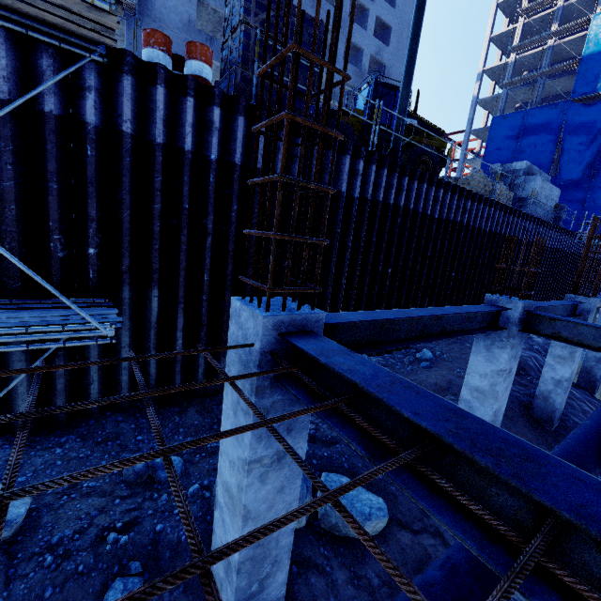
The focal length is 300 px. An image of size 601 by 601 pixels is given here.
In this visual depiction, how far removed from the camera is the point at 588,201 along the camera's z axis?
3209cm

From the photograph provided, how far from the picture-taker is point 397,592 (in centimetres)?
442

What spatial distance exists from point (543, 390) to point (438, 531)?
240 inches

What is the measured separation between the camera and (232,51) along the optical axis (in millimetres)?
6957

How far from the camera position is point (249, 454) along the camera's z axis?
2455 mm

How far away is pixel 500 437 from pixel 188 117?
21.3ft

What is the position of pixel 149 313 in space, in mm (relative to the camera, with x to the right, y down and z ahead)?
(-2990, 251, 5961)

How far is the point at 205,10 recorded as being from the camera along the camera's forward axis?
88.4ft

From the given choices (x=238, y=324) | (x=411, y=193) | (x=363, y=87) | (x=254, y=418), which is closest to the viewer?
(x=254, y=418)

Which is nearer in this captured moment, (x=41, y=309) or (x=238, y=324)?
(x=238, y=324)

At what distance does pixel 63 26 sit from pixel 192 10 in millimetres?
29292

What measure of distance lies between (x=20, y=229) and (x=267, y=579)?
578 centimetres

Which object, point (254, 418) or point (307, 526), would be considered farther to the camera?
point (307, 526)

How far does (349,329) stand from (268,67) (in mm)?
2372

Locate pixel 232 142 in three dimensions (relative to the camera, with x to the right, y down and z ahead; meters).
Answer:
(-1.39, -3.23, 6.14)

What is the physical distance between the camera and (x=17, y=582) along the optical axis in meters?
3.44

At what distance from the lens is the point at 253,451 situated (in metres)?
2.47

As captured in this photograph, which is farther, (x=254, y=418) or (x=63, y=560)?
(x=63, y=560)

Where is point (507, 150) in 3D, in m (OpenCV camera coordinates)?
(26.25, -18.99, 38.09)

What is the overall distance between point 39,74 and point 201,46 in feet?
9.78

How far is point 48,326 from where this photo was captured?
399cm

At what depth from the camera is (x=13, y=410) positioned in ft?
16.9

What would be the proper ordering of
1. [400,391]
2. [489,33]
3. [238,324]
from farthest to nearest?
[489,33], [238,324], [400,391]
